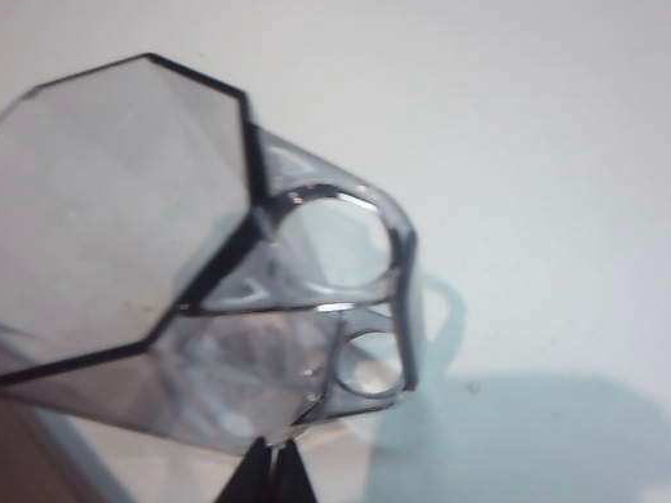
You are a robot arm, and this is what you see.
Operator: Camera distance of the point at (x=386, y=481)?
Robot: Approximately 17.8 cm
Operator: Camera distance of the point at (x=216, y=21)?
Robot: Approximately 30.6 cm
Operator: Camera distance of the point at (x=392, y=35)?
Robot: Approximately 27.0 cm
